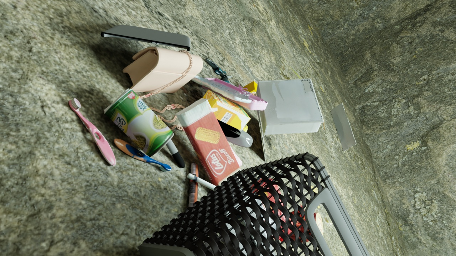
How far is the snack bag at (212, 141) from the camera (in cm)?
74.6
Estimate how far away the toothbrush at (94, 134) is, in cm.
56.5
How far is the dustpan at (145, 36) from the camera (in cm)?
72.8
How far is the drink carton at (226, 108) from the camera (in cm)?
80.8
